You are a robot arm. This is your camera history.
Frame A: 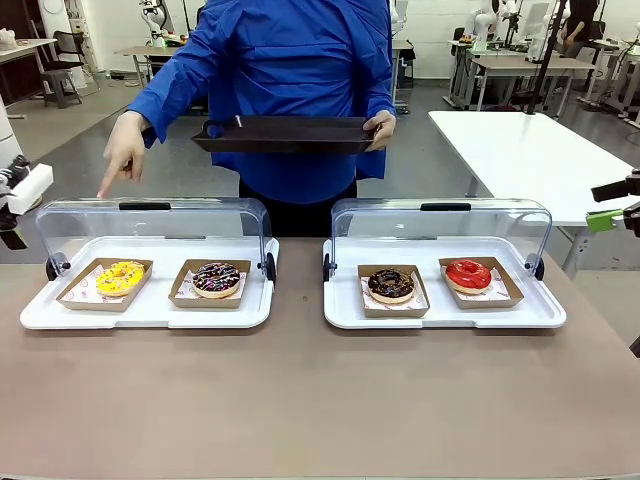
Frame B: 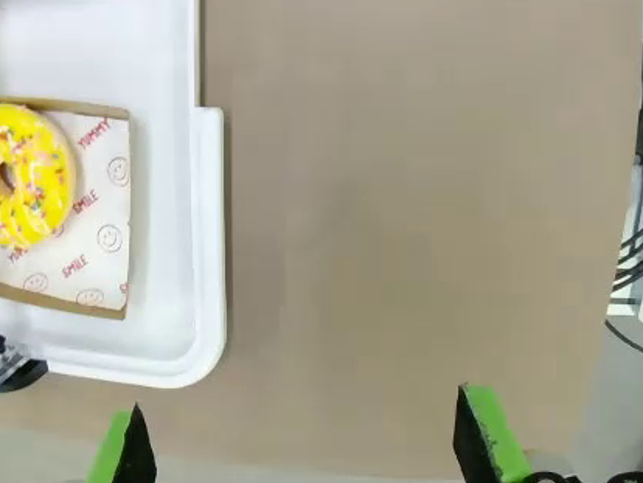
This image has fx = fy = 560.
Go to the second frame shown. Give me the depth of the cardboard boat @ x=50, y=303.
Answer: about 33.4cm
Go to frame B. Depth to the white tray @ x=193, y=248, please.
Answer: about 32.6cm
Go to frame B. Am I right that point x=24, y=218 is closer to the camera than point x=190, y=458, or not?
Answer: yep
